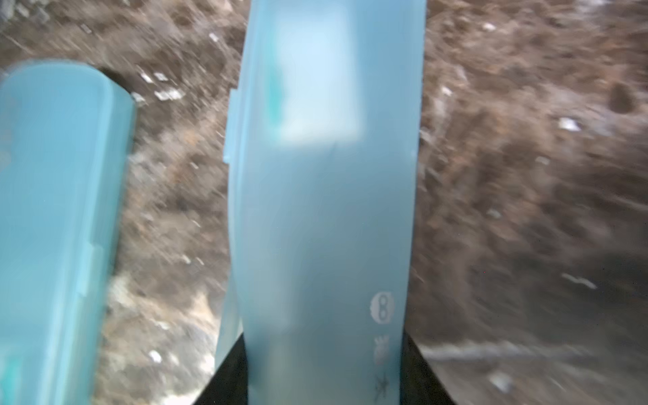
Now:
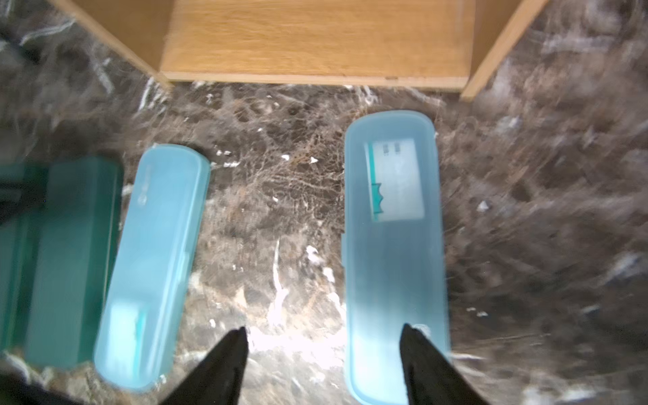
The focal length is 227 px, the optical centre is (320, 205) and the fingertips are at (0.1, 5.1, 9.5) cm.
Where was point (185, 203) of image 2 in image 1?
[85, 157]
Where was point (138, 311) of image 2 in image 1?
[6, 359]
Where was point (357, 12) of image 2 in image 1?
out of view
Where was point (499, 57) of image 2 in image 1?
out of view
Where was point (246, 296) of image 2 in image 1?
[210, 303]
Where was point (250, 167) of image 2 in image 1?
[201, 97]
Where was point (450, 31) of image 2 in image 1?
out of view
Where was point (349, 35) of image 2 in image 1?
out of view
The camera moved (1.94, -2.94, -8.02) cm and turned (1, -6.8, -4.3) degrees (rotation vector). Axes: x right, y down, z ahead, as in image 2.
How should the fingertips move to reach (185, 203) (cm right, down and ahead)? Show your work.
Match in image 1: (85, 157)
Lens distortion: small
Corrected for the turn = (85, 157) rotated by (-1, 6.8, 4.3) degrees = (139, 151)
Disparity in y = 151 − 203 = -52 px
Pixels from centre = 151 − 205 = -54 px
Depth = (focal length × move down − pixels from centre × move ahead) ÷ disparity = (227 × (-2.94) − (-54) × (-8.02)) ÷ (-52) = (-667.38 − 433.08) ÷ (-52) = -1100.46 ÷ (-52) = 21.2 cm
Right of the camera = (x − centre x) × depth ÷ focal length = (185 − 320) × 21.2 ÷ 227 = -12.6 cm
Down from the camera = (y − centre y) × depth ÷ focal length = (203 − 205) × 21.2 ÷ 227 = -0.2 cm
Offset = (right, down, depth) − fingertips = (-12.6, -0.2, 21.2) − (0.1, 5.1, 9.5) = (-12.7, -5.3, 11.7) cm
Between the fingers? no
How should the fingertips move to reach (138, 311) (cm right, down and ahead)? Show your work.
Match in image 1: (6, 359)
Lens distortion: small
Corrected for the turn = (6, 359) rotated by (-1, 6.8, 4.3) degrees = (62, 323)
Disparity in x = 62 − 138 = -76 px
Pixels from centre = 62 − 320 = -258 px
Depth = (focal length × move right − pixels from centre × move ahead) ÷ disparity = (227 × 1.94 − (-258) × (-8.02)) ÷ (-76) = (440.38 − 2069.16) ÷ (-76) = -1628.78 ÷ (-76) = 21.4 cm
Right of the camera ≈ -17.3 cm
Down from the camera ≈ 9.3 cm
Offset = (right, down, depth) − fingertips = (-17.3, 9.3, 21.4) − (0.1, 5.1, 9.5) = (-17.4, 4.2, 11.9) cm
Between the fingers? no
